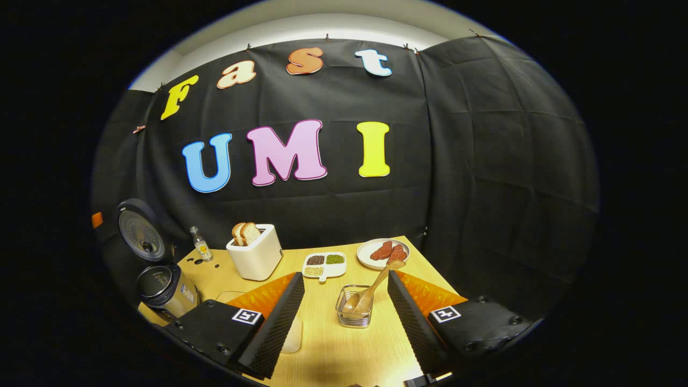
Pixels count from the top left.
Query: Report the depth value at the spot at column 209, row 241. A rough figure will do.
Result: around 27 inches
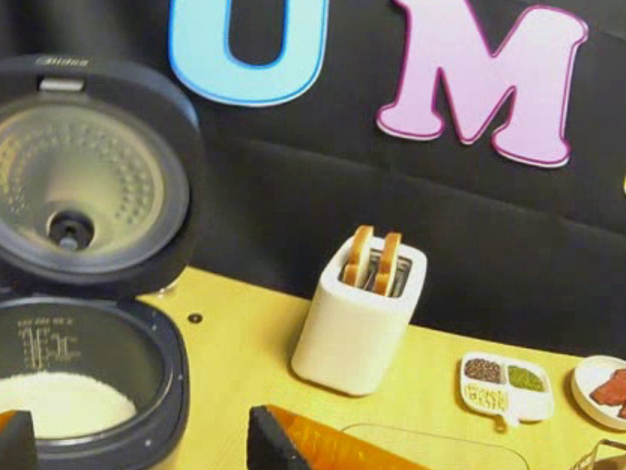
Query: Report the depth value at the spot at column 422, row 334. A rough figure will do.
Result: around 32 inches
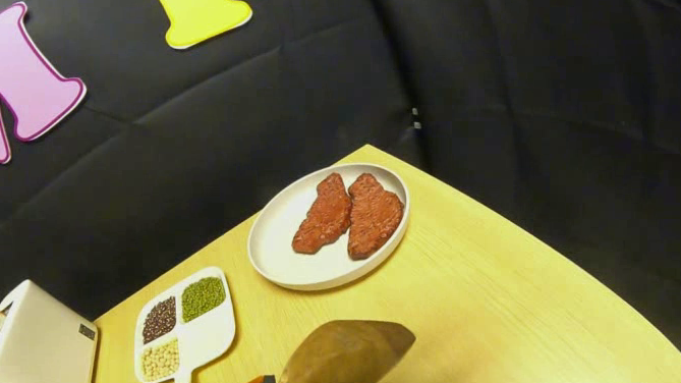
Query: Report the depth value at the spot at column 84, row 266. A rough figure will do.
Result: around 18 inches
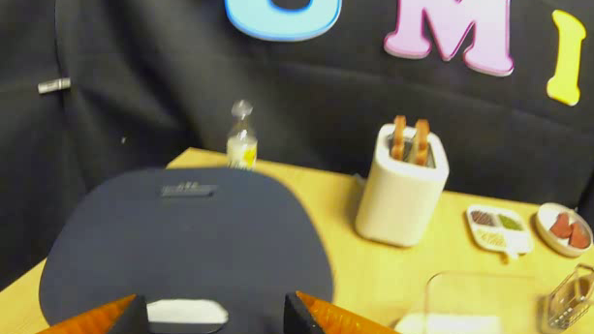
Query: Report the depth value at the spot at column 449, row 208. A rough figure will do.
Result: around 26 inches
